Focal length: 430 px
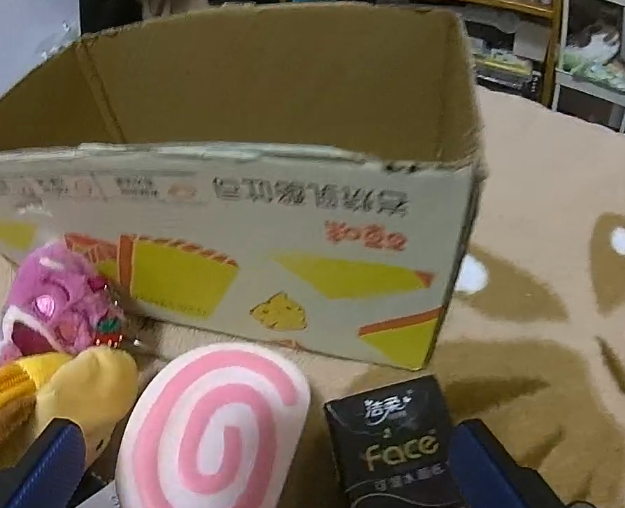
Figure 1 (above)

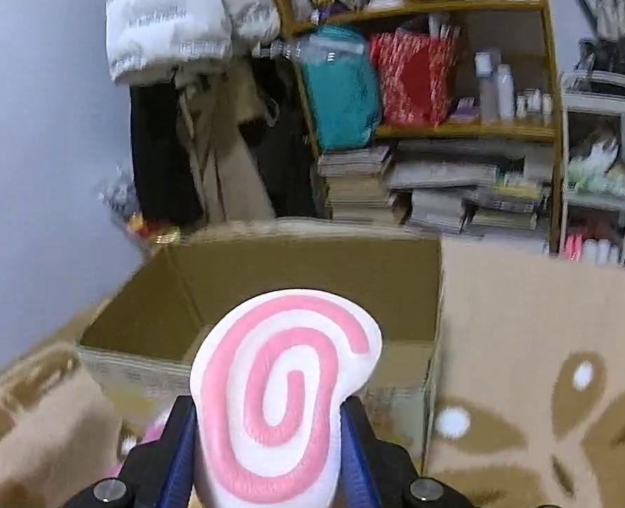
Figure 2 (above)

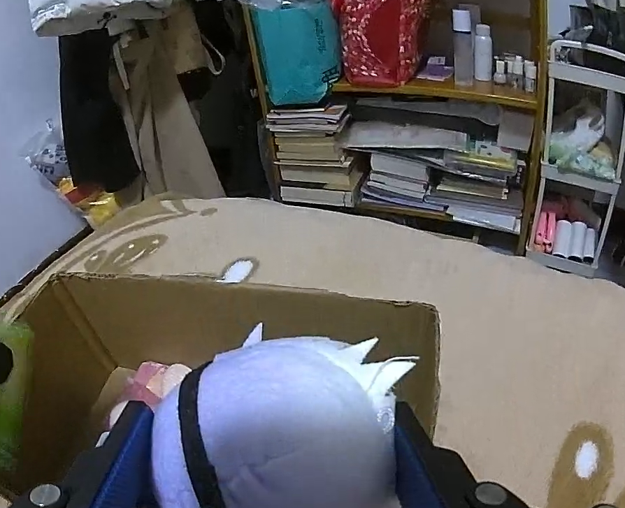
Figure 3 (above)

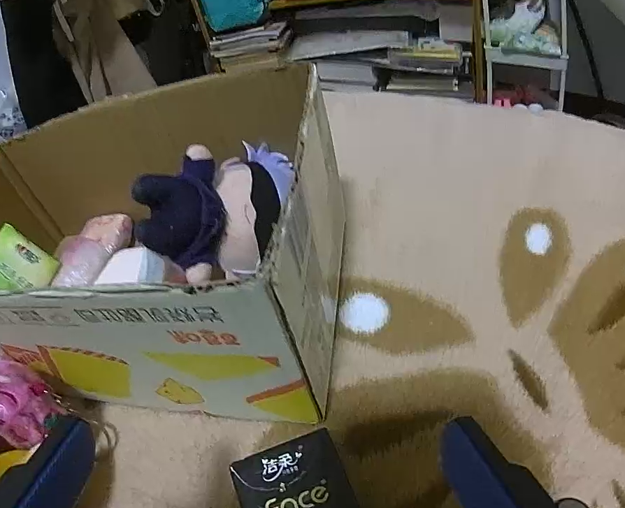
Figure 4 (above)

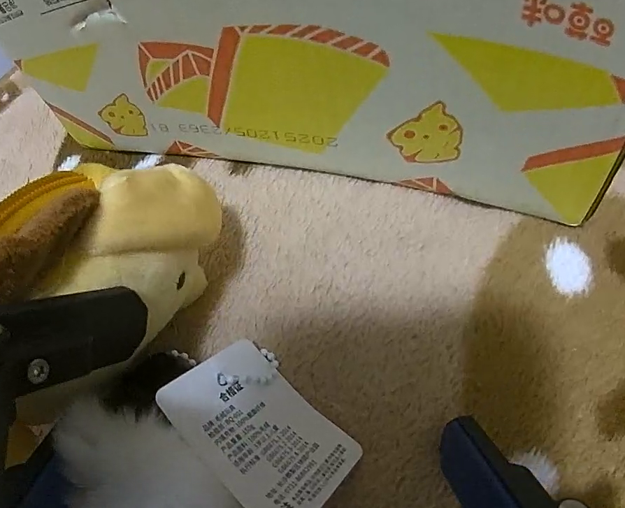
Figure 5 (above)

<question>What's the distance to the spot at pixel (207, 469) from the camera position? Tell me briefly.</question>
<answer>Estimated at 3.6 inches.</answer>
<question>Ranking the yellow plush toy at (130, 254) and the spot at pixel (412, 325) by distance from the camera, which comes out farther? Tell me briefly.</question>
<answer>The spot at pixel (412, 325).</answer>
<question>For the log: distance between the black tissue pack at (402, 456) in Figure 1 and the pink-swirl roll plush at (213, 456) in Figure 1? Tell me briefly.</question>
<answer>Approximately 2.6 inches.</answer>
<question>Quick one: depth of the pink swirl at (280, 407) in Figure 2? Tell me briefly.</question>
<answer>Close to 4.4 inches.</answer>
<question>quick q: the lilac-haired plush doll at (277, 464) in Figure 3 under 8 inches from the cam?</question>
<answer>Yes</answer>
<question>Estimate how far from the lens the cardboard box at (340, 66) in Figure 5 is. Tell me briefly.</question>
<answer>It's about 4.7 inches away.</answer>
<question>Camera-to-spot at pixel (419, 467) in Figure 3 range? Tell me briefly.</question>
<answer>Close to 3.2 inches.</answer>
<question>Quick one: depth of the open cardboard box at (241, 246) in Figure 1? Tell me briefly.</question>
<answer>Somewhere near 5.8 inches.</answer>
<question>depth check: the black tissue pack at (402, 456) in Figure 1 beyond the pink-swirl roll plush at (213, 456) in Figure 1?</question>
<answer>Yes</answer>
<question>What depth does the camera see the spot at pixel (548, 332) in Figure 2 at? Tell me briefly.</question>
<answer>Approximately 14.0 inches.</answer>
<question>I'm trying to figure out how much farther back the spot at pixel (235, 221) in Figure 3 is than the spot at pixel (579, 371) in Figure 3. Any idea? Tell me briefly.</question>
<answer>Around 8.9 inches deeper.</answer>
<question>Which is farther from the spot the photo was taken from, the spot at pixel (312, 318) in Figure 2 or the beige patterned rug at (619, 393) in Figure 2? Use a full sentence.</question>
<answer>It would be the beige patterned rug at (619, 393) in Figure 2.</answer>
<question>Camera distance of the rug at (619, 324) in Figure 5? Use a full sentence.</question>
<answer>The camera is 4.7 inches from the rug at (619, 324) in Figure 5.</answer>
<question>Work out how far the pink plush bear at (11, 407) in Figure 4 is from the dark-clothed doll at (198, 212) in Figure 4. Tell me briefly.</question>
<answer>I'd say 5.2 inches.</answer>
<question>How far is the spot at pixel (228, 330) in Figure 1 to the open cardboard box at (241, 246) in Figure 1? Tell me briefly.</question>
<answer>Somewhere around 2.6 inches.</answer>
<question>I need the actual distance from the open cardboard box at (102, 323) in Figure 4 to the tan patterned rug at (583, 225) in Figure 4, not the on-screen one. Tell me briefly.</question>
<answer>I'd say 11.2 inches.</answer>
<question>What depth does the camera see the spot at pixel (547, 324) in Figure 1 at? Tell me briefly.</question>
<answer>Its depth is about 7.6 inches.</answer>
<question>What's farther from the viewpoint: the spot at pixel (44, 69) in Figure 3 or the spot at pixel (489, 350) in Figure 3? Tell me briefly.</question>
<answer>The spot at pixel (44, 69) in Figure 3 is more distant.</answer>
